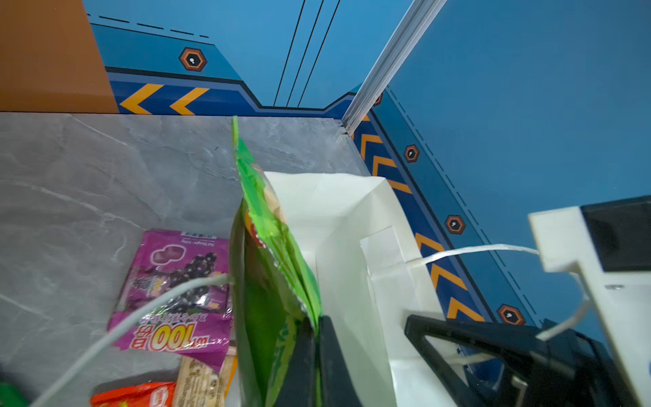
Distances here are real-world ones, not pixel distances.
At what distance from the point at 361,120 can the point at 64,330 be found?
74.4 cm

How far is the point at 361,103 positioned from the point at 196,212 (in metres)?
0.54

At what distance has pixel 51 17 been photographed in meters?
0.31

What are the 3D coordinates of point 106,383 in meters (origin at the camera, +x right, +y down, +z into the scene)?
(-0.255, 0.209, 0.276)

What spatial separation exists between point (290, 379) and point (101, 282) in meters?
0.39

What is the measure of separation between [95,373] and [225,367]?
0.15m

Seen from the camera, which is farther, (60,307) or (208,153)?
(208,153)

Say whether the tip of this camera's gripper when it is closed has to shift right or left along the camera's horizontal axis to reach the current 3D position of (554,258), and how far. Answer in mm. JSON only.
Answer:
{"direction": "right", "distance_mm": 124}

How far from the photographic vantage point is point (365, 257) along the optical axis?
0.22 m

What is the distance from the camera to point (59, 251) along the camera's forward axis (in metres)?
0.31

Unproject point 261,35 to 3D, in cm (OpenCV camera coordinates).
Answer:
(-10.9, -29.9, 44.6)

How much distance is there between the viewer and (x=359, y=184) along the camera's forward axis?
0.713 ft

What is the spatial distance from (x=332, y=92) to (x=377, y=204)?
1.700ft

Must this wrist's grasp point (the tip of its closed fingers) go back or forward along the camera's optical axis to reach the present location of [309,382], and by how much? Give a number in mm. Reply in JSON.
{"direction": "back", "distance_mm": 33}

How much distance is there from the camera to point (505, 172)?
44.4 cm

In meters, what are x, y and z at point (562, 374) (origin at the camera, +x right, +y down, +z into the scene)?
(0.122, 0.081, 0.113)

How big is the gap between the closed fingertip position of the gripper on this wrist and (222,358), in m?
0.28

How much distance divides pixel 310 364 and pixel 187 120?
54.7 centimetres

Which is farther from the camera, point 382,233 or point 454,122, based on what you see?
point 454,122

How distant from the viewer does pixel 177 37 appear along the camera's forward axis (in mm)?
392

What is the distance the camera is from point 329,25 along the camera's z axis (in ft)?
1.58

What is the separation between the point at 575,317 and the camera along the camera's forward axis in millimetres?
133

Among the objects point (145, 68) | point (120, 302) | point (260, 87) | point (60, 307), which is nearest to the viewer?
point (120, 302)

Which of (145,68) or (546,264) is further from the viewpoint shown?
(145,68)

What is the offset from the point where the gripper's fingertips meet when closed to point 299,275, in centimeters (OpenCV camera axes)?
(-0.6, -2.3, -0.5)

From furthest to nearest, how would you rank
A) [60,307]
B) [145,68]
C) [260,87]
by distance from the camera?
[260,87] → [145,68] → [60,307]

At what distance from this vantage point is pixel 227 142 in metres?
0.51
